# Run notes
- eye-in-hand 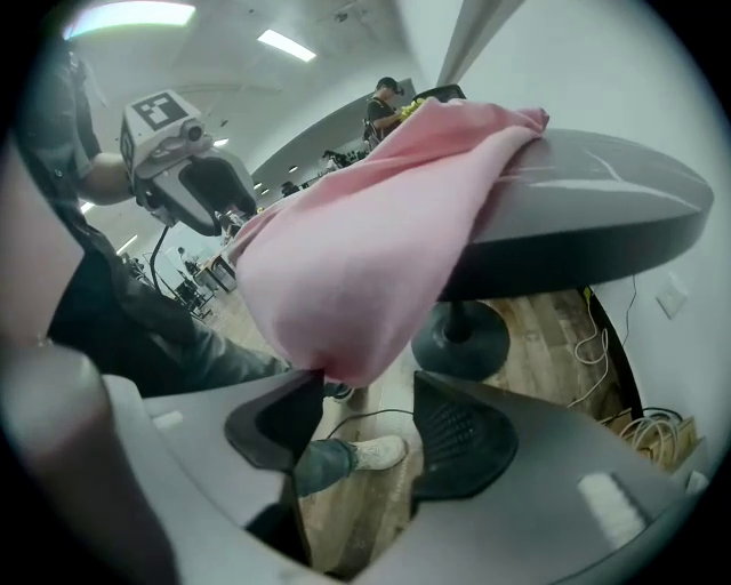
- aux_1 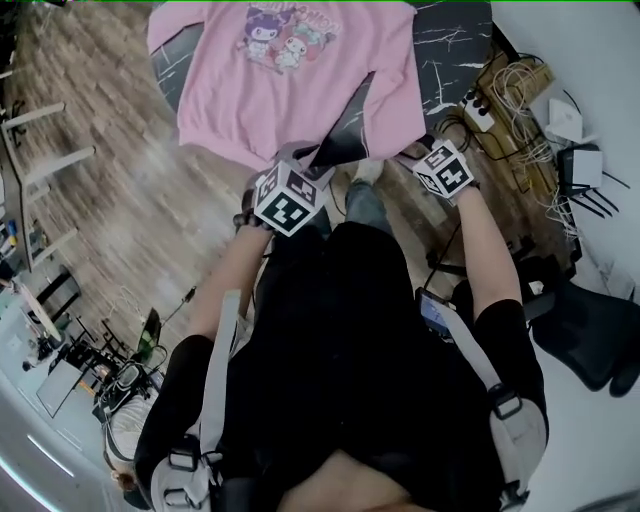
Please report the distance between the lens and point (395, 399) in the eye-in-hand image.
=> 0.64 m
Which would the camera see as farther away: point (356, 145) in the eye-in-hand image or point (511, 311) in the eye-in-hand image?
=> point (356, 145) in the eye-in-hand image
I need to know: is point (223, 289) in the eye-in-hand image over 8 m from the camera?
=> no
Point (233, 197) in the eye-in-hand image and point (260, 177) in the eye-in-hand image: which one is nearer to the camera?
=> point (233, 197) in the eye-in-hand image
